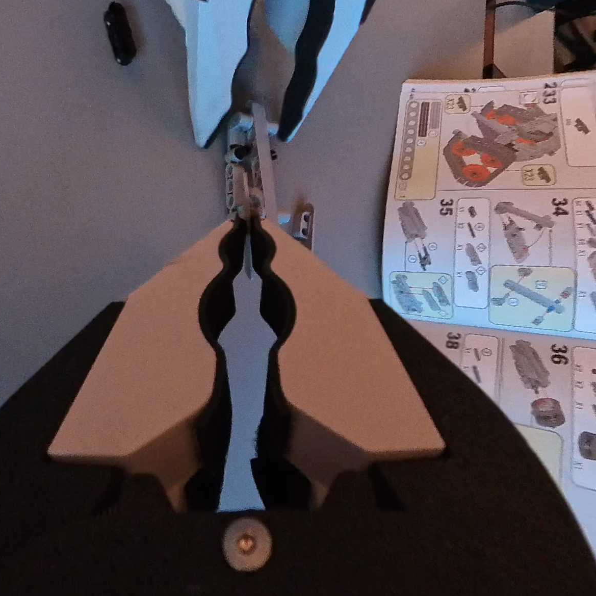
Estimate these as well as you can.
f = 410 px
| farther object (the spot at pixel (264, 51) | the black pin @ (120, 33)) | The spot at pixel (264, 51) |
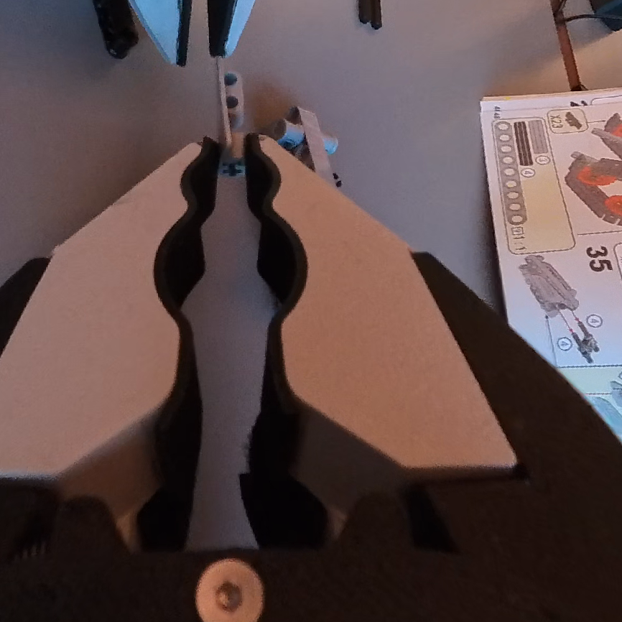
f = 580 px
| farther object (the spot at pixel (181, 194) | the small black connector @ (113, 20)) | The small black connector @ (113, 20) |
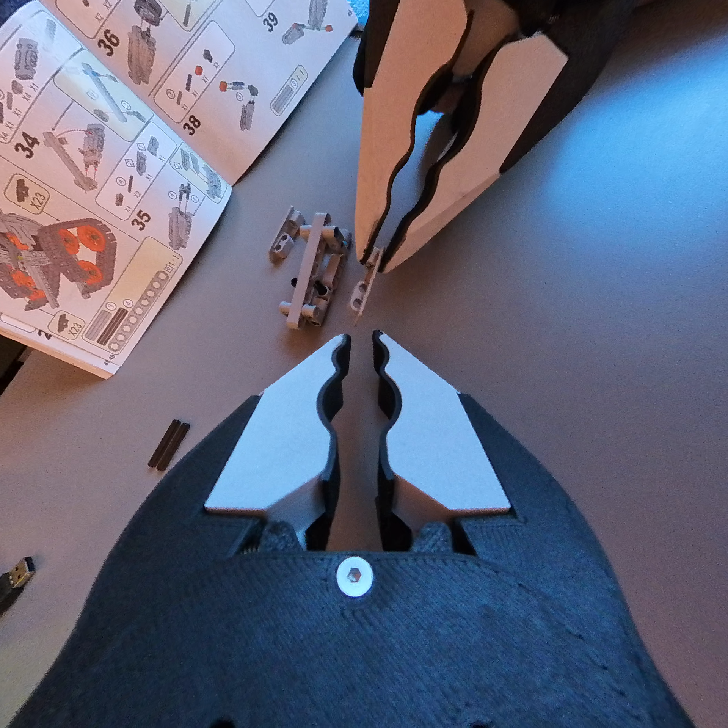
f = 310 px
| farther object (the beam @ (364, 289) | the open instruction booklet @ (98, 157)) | The open instruction booklet |
